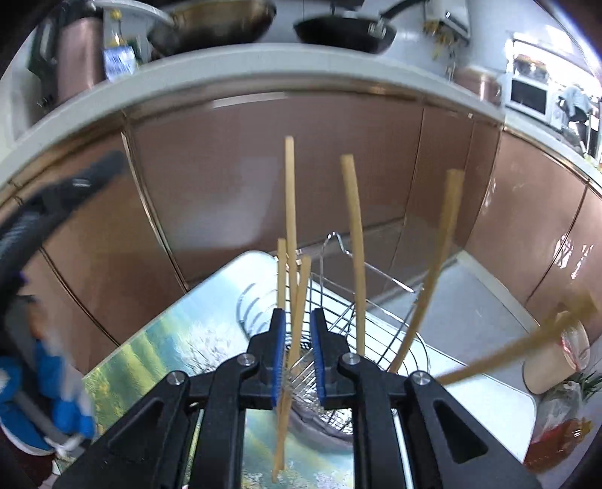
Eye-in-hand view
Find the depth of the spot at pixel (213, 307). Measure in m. 0.333 m.
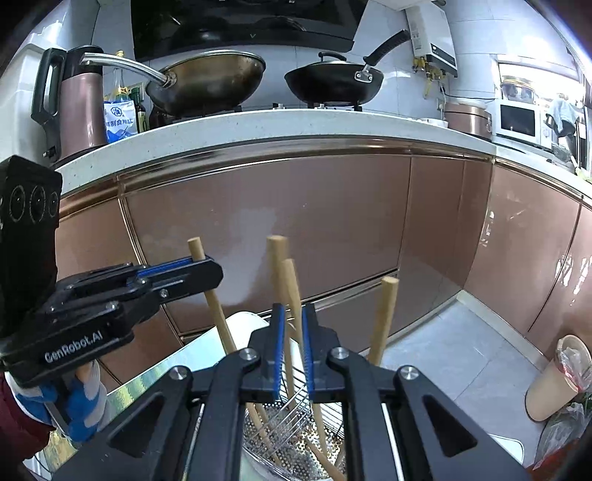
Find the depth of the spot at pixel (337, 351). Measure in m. 0.082 m.
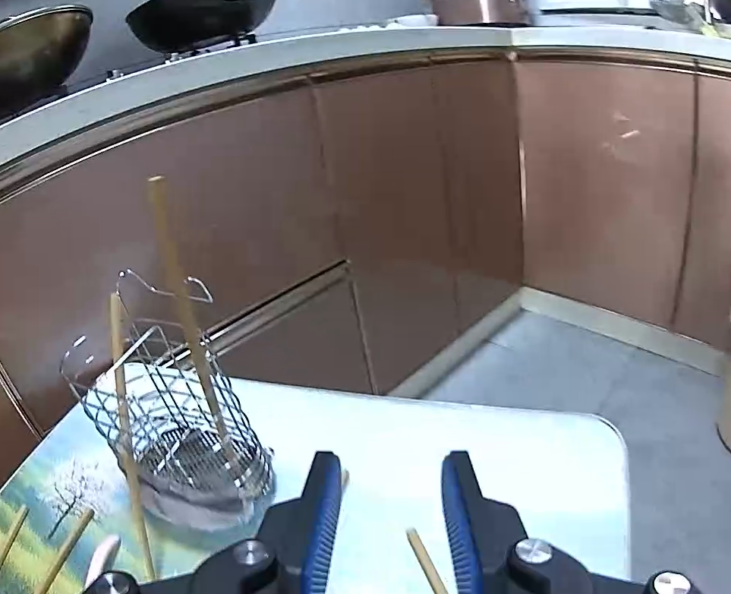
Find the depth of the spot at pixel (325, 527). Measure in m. 0.090 m.
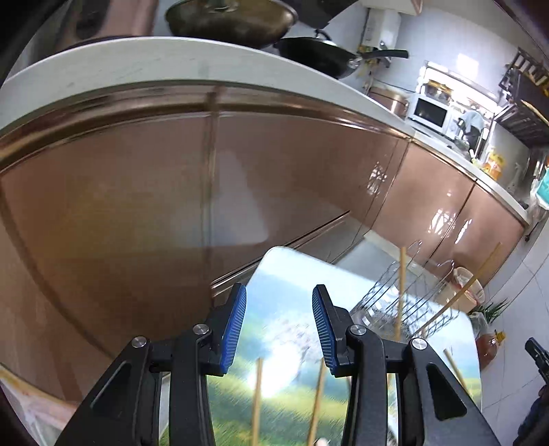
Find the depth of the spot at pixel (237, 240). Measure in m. 0.398 m.
